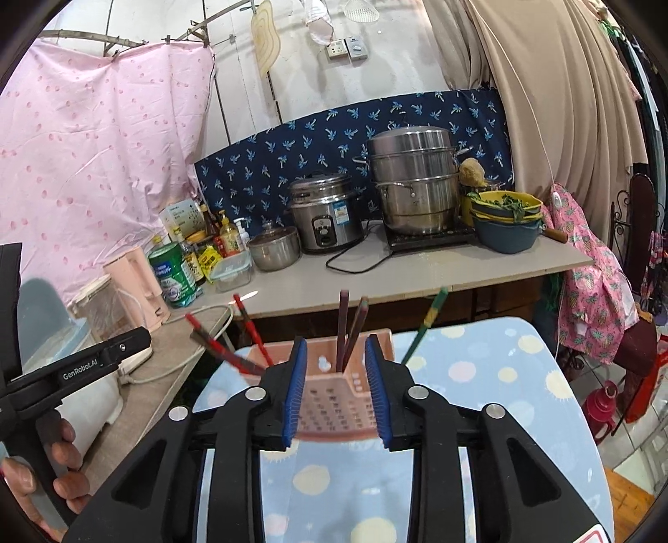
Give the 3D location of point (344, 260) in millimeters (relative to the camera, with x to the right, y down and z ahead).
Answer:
(29, -63, 818)

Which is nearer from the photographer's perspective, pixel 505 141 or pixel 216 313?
pixel 216 313

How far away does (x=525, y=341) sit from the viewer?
0.375m

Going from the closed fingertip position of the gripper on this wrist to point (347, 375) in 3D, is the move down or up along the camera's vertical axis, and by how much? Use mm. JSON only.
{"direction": "down", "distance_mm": 64}

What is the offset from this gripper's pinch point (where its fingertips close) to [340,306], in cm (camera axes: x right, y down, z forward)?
(0.3, -1.5, 8.7)

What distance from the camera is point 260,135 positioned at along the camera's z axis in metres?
0.962

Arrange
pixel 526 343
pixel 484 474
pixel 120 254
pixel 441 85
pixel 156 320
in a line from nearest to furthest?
pixel 484 474 → pixel 526 343 → pixel 120 254 → pixel 156 320 → pixel 441 85

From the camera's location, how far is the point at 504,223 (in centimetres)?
56.6

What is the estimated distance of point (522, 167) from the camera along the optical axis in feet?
2.500

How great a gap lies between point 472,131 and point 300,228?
808 millimetres

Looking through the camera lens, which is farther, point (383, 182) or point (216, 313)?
point (383, 182)

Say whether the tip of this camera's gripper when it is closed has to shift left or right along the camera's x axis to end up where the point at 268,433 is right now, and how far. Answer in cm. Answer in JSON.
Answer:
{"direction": "left", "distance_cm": 2.1}

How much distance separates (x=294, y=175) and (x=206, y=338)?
94.7 centimetres

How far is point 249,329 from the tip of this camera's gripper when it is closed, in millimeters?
230

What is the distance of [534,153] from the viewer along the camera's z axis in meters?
0.716

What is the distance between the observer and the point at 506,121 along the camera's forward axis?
0.742 m

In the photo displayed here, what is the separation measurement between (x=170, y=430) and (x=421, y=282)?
23.74 inches

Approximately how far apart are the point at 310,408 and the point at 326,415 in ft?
0.076

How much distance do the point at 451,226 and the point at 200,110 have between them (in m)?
1.225

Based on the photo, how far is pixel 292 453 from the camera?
12.30 inches

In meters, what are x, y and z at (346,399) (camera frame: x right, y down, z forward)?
(0.012, 0.137, 0.277)

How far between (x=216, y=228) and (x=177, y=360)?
2.353 feet

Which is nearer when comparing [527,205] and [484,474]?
[484,474]

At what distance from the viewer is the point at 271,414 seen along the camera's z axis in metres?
0.073

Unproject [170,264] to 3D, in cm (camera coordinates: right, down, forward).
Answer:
(-53.4, -5.3, 71.6)

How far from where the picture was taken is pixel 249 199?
3.730ft

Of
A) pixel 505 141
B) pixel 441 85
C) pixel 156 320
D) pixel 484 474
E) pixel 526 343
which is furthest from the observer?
pixel 441 85
